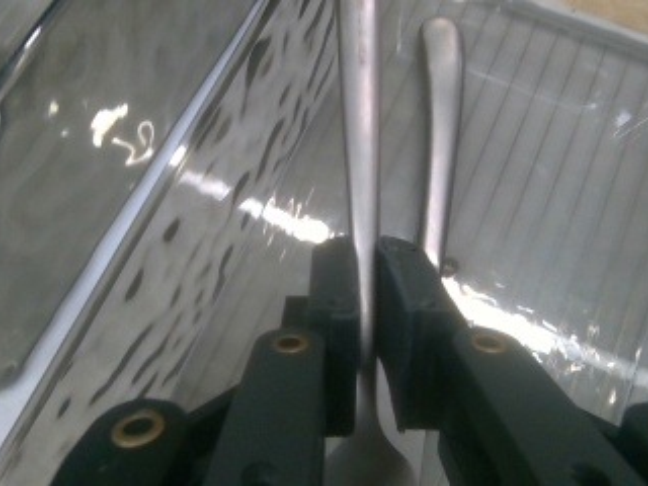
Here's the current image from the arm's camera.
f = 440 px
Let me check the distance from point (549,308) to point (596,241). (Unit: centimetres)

3.3 centimetres.

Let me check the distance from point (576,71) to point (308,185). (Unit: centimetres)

12.4 centimetres.

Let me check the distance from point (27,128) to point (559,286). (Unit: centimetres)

18.3 centimetres.

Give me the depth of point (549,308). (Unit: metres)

0.164 metres.

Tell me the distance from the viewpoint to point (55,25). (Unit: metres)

0.114 metres.

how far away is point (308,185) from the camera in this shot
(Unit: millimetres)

179 millimetres.

